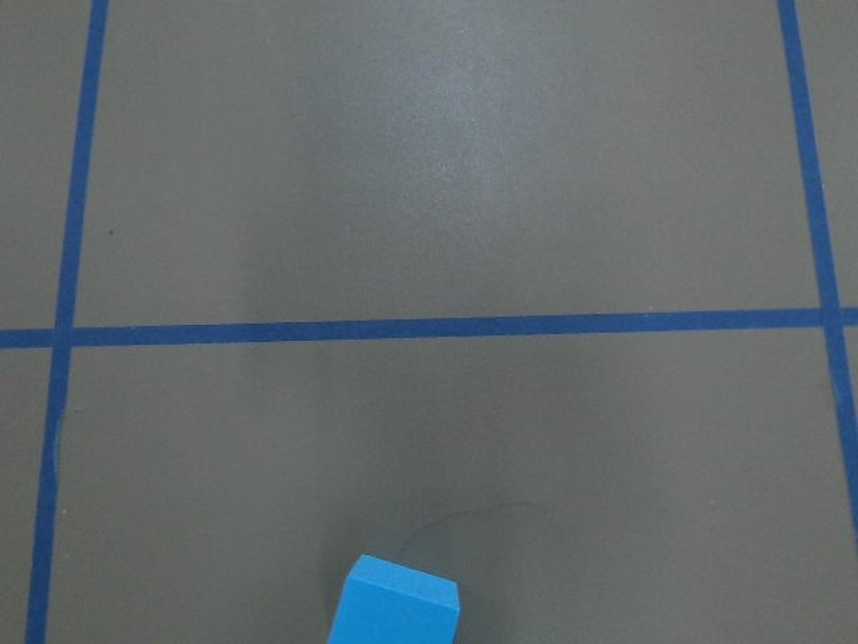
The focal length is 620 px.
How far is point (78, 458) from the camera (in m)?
0.330
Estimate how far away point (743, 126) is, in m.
0.354
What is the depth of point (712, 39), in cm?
36.3
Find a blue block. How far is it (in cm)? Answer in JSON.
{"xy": [392, 604], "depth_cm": 25.8}
